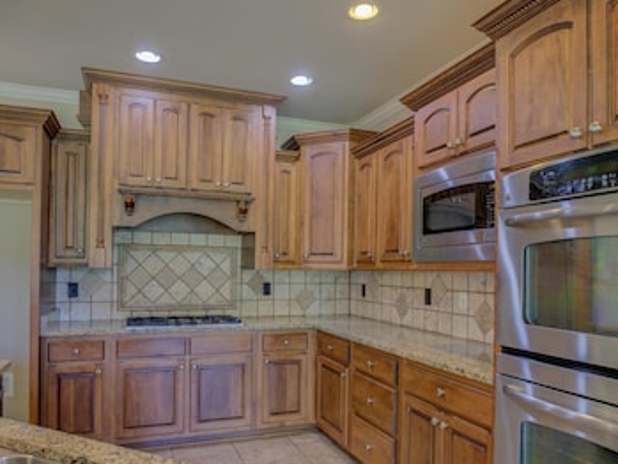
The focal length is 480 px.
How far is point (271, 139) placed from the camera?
147 inches

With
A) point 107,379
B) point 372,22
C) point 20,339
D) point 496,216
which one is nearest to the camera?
point 496,216

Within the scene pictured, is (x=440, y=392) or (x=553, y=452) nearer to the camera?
(x=553, y=452)

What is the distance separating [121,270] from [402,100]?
245cm

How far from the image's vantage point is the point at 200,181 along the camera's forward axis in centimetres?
352

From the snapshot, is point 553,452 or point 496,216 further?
point 496,216

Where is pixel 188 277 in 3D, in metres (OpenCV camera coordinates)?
(-1.00, 0.39, 3.91)

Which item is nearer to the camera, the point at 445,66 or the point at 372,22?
the point at 372,22

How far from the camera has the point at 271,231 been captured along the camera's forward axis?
3.73m

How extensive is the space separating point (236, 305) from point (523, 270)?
2.73 meters

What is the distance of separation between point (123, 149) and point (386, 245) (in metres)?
1.94

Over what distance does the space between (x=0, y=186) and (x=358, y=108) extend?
271 cm

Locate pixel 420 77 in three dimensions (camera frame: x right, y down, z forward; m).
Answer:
(0.77, -1.05, 3.38)

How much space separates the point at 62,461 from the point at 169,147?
2670 mm

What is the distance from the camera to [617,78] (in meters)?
1.48

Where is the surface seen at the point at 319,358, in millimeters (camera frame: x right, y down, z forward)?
(80, 980, 3574)

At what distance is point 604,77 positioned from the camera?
1514 millimetres

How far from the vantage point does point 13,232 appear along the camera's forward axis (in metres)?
3.85

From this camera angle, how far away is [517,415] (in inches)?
66.1

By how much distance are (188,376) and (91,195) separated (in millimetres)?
1445

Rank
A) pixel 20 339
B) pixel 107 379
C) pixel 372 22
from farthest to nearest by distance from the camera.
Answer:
1. pixel 20 339
2. pixel 107 379
3. pixel 372 22

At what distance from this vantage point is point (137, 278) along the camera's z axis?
3.76 m

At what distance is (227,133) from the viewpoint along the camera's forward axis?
142 inches
